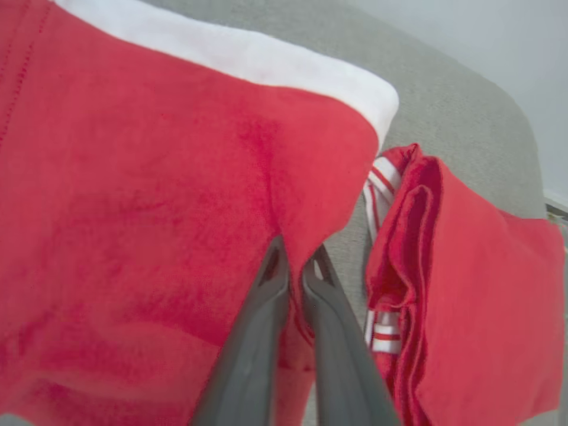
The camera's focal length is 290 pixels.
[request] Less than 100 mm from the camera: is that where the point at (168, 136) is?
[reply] Nope
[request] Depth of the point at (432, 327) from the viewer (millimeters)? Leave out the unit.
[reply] 146
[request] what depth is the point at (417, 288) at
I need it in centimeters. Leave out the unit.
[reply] 15.2
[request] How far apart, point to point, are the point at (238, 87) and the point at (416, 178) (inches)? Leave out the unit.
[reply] 4.7
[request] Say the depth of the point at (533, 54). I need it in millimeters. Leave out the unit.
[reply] 401
